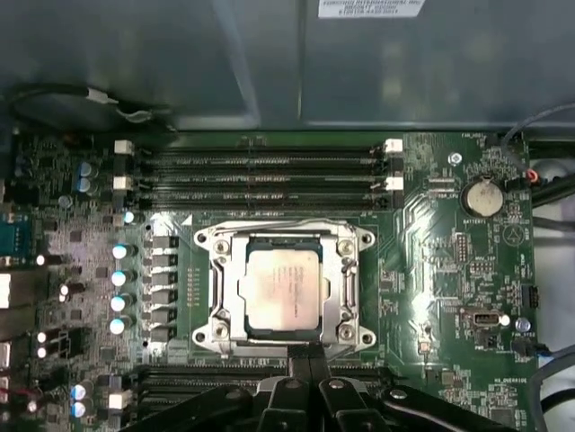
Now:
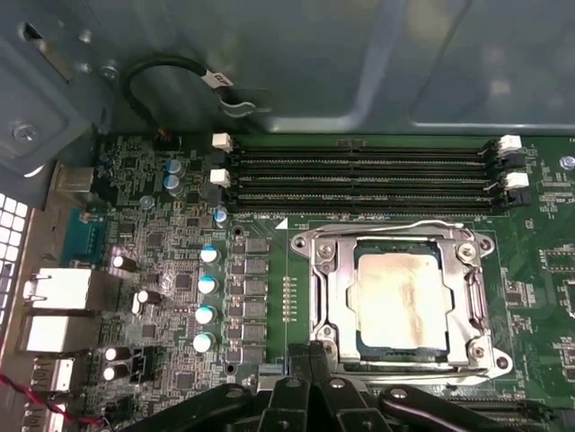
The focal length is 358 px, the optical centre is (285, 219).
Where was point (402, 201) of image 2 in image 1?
[296, 199]
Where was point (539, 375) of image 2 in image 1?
[399, 347]
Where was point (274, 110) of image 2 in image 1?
[174, 111]
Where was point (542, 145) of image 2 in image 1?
[434, 140]
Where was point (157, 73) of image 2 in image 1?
[43, 95]
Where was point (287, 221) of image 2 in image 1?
[192, 218]
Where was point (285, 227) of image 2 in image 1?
[189, 223]
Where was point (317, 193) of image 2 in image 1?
[219, 192]
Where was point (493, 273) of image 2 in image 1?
[371, 263]
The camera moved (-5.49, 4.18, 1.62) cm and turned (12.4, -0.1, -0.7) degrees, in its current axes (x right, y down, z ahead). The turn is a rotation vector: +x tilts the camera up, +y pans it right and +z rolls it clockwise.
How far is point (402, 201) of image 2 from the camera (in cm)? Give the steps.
Match in image 1: (296, 199)
Lens distortion: small
Without the rotation = (296, 199) rotated by (-12.4, 0.1, 0.7) degrees = (297, 277)
Disparity in x = 297 - 402 = -105 px
Pixels from centre = 297 - 285 = 12 px
Depth = (focal length * move right - pixels from centre * move ahead) / disparity = (358 * (-5.49) - 12 * 1.62) / (-105) = (-1965.42 - 19.44) / (-105) = -1984.86 / (-105) = 18.9 cm
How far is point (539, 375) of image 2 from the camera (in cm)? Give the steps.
Match in image 1: (399, 347)
Lens distortion: small
Without the rotation = (399, 347) rotated by (-12.4, 0.1, 0.7) degrees = (410, 445)
Disparity in x = 410 - 539 = -129 px
Pixels from centre = 410 - 285 = 125 px
Depth = (focal length * move right - pixels from centre * move ahead) / disparity = (358 * (-5.49) - 125 * 1.62) / (-129) = (-1965.42 - 202.5) / (-129) = -2167.92 / (-129) = 16.8 cm
